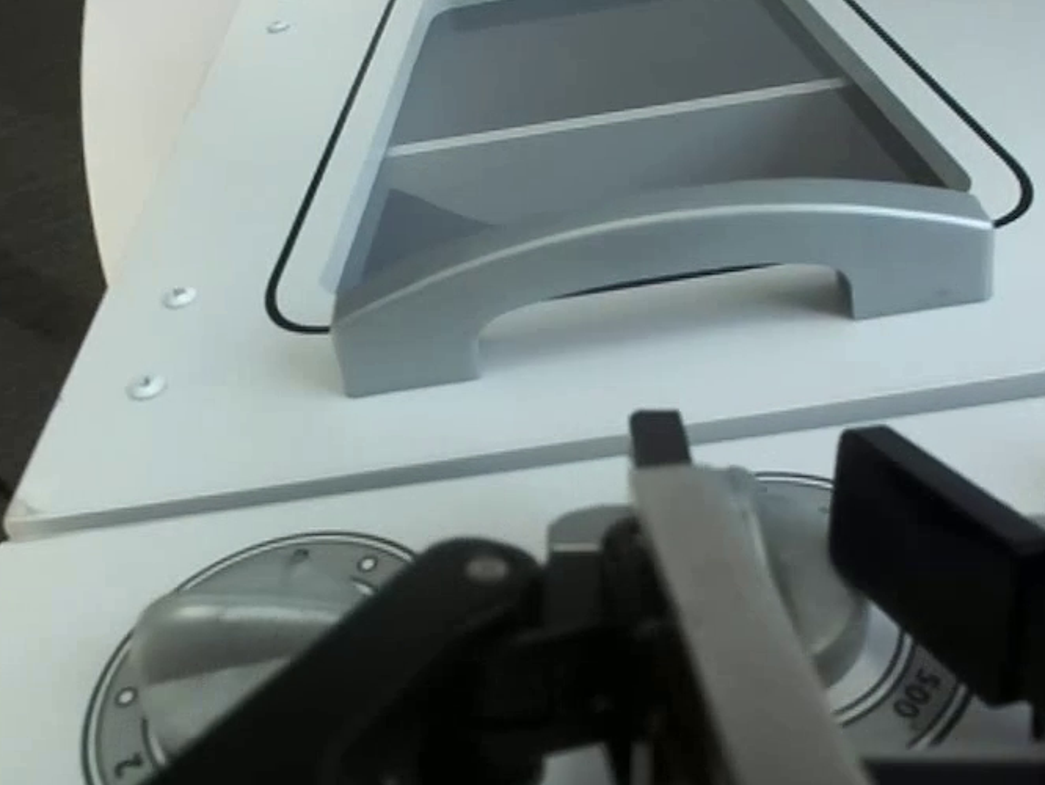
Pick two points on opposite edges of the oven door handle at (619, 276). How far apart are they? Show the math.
Physical size ~ 12.0 cm
Endpoints: (333, 321), (988, 220)
Apparent size = sqrt((988 - 333)**2 + (321 - 220)**2) = 663 px
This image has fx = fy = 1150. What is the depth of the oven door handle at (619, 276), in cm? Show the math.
Depth = focal length * physical size / apparent size = 1150 * 12.0 / 663 = 20.8 cm
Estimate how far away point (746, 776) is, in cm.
8.0
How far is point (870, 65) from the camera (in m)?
0.30
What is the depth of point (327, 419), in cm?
21.5
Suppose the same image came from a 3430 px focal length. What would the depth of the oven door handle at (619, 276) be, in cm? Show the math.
Depth = focal length * physical size / apparent size = 3430 * 12.0 / 663 = 62.1 cm
